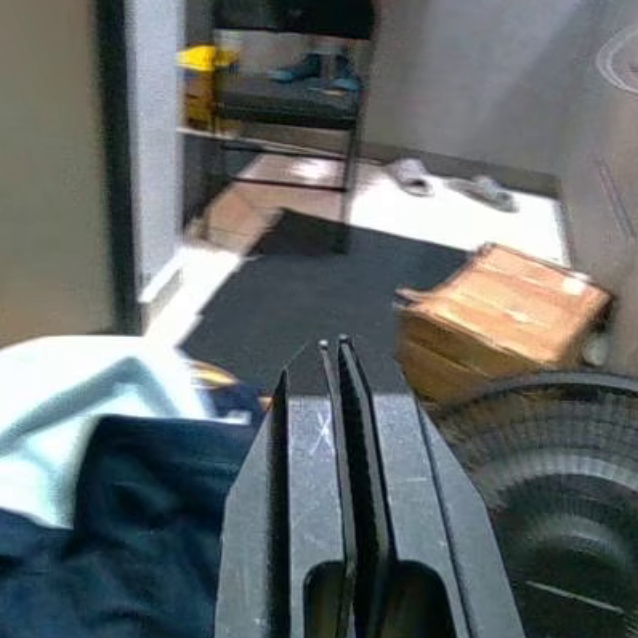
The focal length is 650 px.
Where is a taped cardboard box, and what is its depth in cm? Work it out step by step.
Location: (513, 313)
Opposite edges: (399, 342), (597, 286)
Span in the image = sqrt((597 - 399)**2 + (342 - 286)**2) = 206 px
Real span ~ 38.3 cm
Depth = focal length * real span / span in the image = 650 * 38.3 / 206 = 120.8 cm
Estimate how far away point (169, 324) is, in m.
1.36
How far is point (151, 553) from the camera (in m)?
0.29
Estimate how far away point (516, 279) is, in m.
1.23
